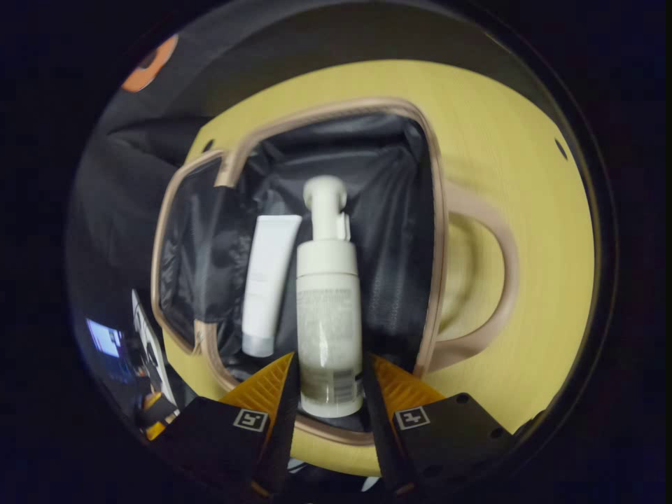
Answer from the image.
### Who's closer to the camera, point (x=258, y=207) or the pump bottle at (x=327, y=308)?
the pump bottle at (x=327, y=308)

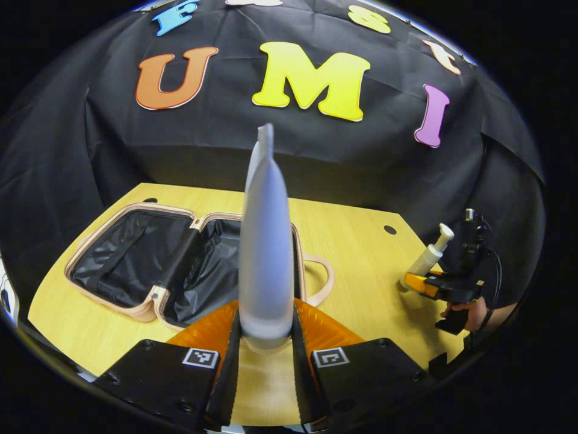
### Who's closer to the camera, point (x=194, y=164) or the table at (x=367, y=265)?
the table at (x=367, y=265)

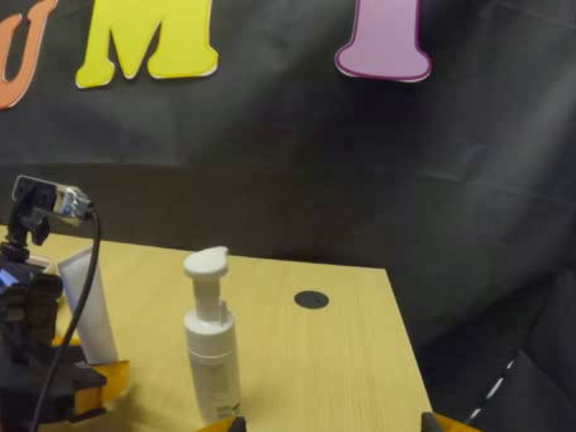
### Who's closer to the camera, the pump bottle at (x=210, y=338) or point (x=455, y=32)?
the pump bottle at (x=210, y=338)

